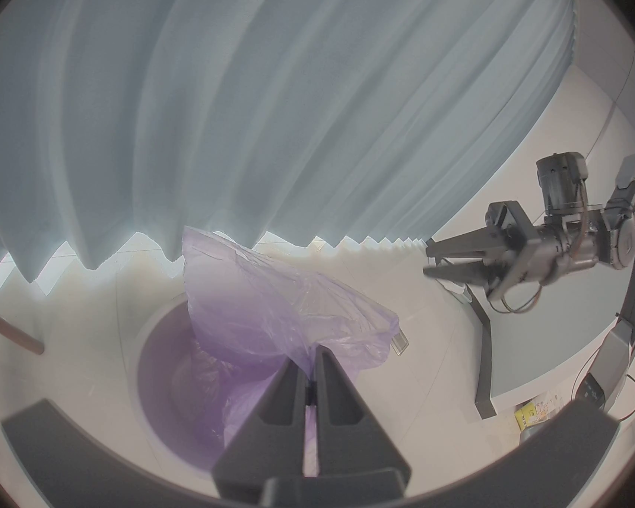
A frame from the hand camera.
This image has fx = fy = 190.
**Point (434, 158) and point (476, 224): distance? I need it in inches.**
Close to 51.9 in.

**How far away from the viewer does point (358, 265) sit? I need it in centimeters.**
It's 89.5 cm away.

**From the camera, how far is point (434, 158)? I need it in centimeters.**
About 66.1 cm from the camera.

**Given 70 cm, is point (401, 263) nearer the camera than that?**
No

